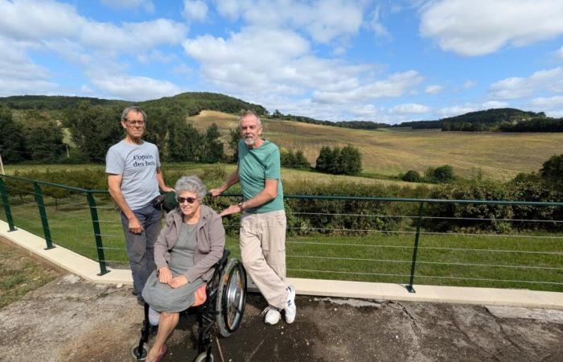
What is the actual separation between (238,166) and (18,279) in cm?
333

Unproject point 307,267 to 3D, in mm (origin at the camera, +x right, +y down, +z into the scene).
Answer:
(636, 2102, 6621)

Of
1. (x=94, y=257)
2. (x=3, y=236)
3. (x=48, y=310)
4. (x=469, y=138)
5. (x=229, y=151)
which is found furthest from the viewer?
(x=469, y=138)

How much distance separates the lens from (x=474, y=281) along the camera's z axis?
19.1 ft

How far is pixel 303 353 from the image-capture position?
2.25 metres

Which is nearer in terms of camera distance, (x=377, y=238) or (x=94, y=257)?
(x=94, y=257)

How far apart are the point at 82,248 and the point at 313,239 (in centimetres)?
754

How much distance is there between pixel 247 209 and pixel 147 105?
223 ft

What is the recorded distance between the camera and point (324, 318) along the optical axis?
2646 millimetres

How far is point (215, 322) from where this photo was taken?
210 centimetres

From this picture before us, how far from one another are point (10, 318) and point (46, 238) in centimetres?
163

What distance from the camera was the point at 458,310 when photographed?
2.72m

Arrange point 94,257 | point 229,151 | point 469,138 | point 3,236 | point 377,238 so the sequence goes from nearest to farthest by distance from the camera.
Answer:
point 3,236, point 94,257, point 377,238, point 229,151, point 469,138

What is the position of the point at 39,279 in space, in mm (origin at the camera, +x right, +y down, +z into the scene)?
(-3030, 1235, 3414)

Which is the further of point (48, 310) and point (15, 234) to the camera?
point (15, 234)

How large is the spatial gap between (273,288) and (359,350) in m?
0.89

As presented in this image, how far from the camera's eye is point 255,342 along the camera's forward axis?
2.36m

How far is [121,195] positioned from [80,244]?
8234 millimetres

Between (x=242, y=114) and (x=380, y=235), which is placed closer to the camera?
(x=242, y=114)

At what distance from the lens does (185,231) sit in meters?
2.29

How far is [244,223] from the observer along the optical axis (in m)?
2.50

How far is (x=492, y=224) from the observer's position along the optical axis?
432 inches

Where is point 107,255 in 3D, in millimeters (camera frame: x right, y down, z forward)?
(-5108, 2182, 7988)
